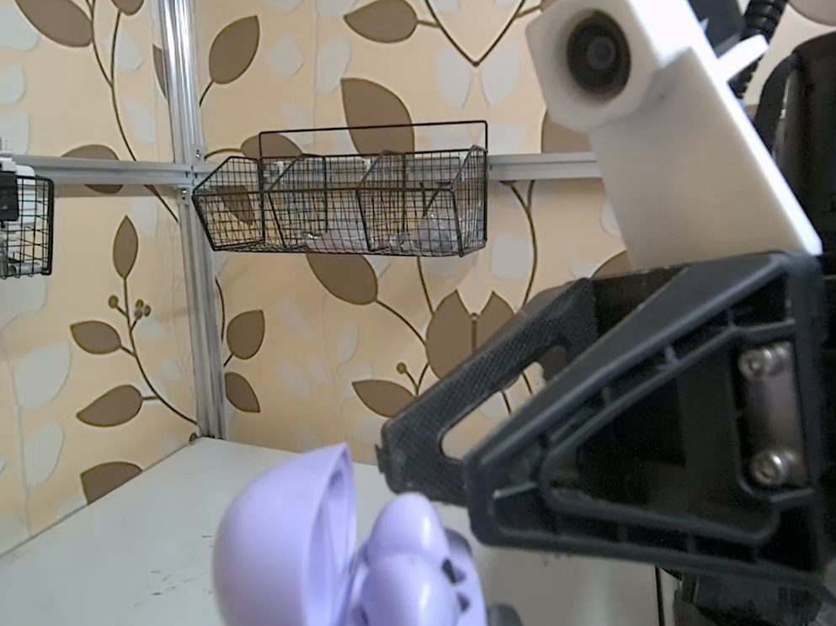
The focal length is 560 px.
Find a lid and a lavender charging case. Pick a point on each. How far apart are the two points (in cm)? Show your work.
Lid: at (285, 538), depth ≈ 7.5 cm
Lavender charging case: at (336, 615), depth ≈ 7.6 cm
Difference in the image plane ≈ 1.2 cm
Depth difference = 7.6 − 7.5 = 0.1 cm
Distance = √(difference in the image plane² + depth difference²) = √(1.2² + 0.1²) = 1.2 cm
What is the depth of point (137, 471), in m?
0.869
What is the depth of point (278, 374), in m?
0.962
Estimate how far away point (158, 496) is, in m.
0.767
